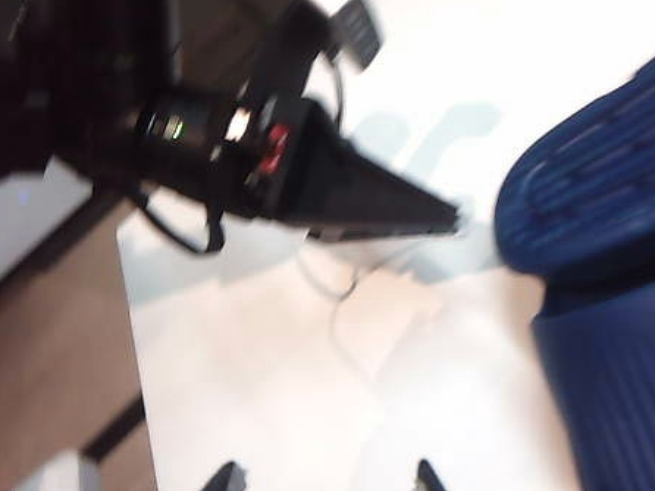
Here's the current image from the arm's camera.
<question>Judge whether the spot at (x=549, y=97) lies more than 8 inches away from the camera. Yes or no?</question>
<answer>Yes</answer>
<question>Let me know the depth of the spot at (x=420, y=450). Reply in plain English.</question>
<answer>In camera coordinates, the spot at (x=420, y=450) has a depth of 13.1 inches.</answer>
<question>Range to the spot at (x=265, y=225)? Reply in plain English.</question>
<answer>The spot at (x=265, y=225) has a depth from the camera of 21.4 inches.</answer>
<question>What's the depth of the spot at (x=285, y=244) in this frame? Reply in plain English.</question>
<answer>Seen from the camera, the spot at (x=285, y=244) lies at a depth of 20.1 inches.</answer>
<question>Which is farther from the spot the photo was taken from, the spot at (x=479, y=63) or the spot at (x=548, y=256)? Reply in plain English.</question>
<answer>Out of the spot at (x=479, y=63) and the spot at (x=548, y=256), the one further from the camera is the spot at (x=479, y=63).</answer>
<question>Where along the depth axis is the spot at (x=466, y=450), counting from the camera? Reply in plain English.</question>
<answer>Judging by eye, the spot at (x=466, y=450) is 12.5 inches from the camera.</answer>
